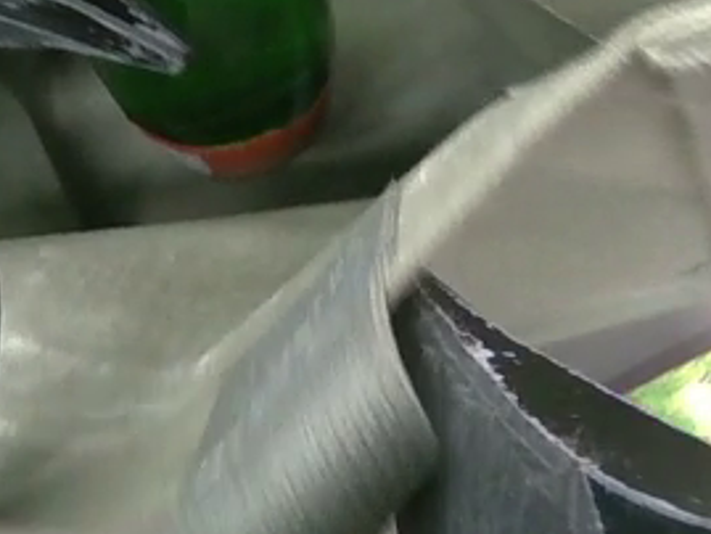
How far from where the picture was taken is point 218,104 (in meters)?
0.260

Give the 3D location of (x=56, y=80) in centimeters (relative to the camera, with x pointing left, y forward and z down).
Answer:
(11.6, 38.8, -7.2)

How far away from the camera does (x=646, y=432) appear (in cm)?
9.4

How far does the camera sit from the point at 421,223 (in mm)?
132

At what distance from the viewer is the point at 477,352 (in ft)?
0.357

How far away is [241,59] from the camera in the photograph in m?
0.250

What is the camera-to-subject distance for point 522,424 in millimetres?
93

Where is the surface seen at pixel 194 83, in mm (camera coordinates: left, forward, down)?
(40, 252, -45)

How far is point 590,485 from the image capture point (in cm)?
7.8

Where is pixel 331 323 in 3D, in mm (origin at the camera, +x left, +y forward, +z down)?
(3, 131, 7)

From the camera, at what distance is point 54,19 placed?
21.0 cm

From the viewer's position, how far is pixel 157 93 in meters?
0.255
